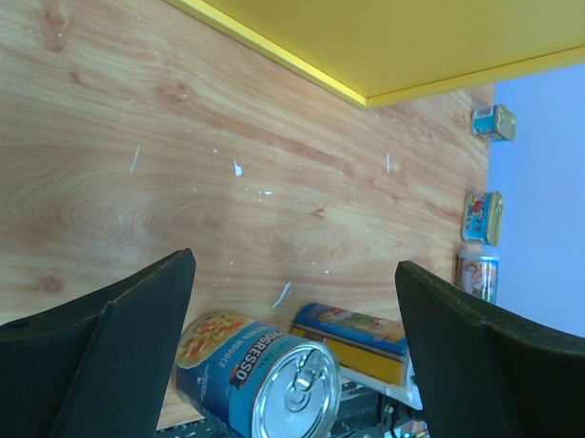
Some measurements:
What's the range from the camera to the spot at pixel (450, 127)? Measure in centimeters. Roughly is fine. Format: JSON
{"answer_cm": 65}
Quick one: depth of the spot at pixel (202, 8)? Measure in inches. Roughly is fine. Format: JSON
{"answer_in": 12}
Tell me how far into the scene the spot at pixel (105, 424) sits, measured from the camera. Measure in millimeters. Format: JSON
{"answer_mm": 84}
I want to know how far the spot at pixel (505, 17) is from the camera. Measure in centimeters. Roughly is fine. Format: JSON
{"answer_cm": 27}
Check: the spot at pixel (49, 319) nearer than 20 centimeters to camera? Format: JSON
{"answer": true}
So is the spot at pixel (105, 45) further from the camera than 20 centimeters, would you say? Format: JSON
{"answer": true}
